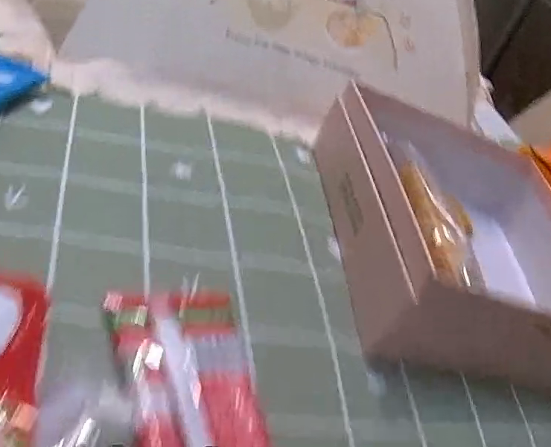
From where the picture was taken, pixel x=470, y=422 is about 0.301m away.
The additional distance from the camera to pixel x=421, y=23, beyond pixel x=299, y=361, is 0.202m.
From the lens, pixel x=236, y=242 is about 0.326m away.
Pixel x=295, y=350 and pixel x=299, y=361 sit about 0.006m from each other.
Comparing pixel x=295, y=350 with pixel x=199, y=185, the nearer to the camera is pixel x=295, y=350.
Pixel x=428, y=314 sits 0.280m from the camera.
